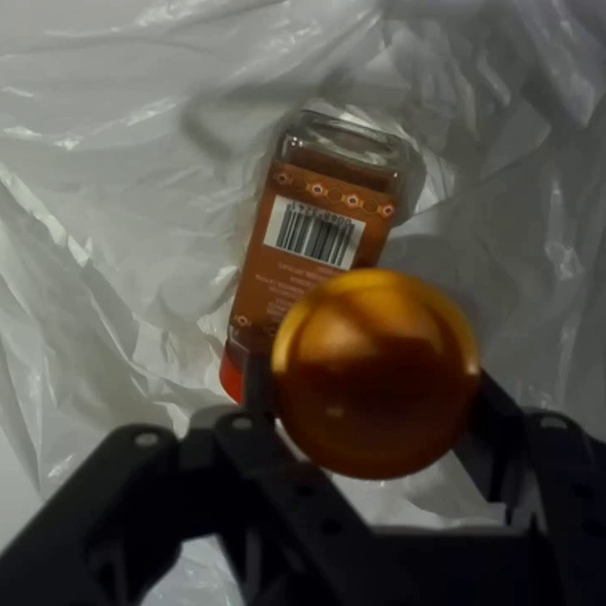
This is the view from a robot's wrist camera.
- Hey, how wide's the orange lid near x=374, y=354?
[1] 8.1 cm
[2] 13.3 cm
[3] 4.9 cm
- [3]
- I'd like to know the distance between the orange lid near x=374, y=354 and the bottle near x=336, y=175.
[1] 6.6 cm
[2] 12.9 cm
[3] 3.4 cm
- [1]
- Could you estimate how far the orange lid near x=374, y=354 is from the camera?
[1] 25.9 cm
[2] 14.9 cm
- [2]
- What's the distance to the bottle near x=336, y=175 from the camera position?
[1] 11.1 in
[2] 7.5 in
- [2]
